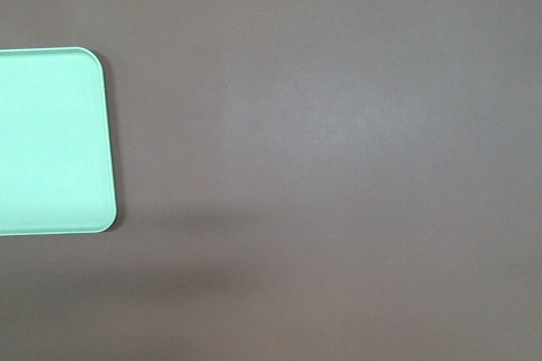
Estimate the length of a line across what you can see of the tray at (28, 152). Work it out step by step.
True span: about 26.8 cm
Edge pixels: (25, 49), (30, 233)
Span in pixels = sqrt((30 - 25)^2 + (233 - 49)^2) = 184 px
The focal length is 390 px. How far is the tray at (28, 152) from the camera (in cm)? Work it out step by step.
Depth = focal length * true span / span in pixels = 390 * 26.8 / 184 = 56.8 cm
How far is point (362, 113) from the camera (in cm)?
55.6
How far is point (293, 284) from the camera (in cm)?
60.3
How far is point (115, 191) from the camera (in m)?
0.582
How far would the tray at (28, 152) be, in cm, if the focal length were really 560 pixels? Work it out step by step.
Depth = focal length * true span / span in pixels = 560 * 26.8 / 184 = 81.6 cm
